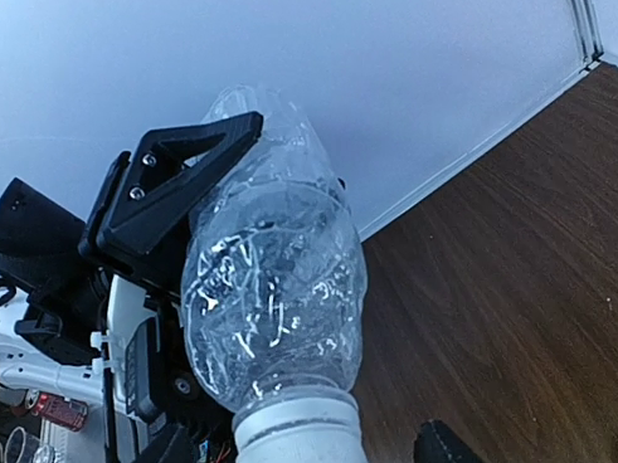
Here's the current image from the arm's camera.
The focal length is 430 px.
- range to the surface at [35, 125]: 43.0 cm.
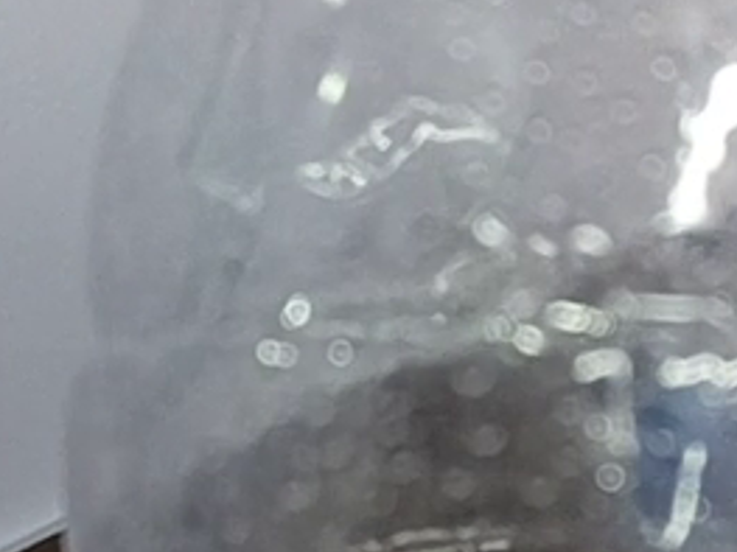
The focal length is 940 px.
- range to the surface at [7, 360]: 55.1 cm.
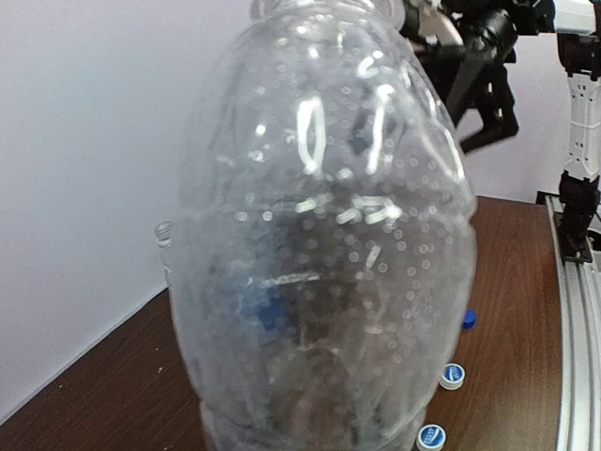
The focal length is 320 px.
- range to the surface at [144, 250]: 58.9 cm.
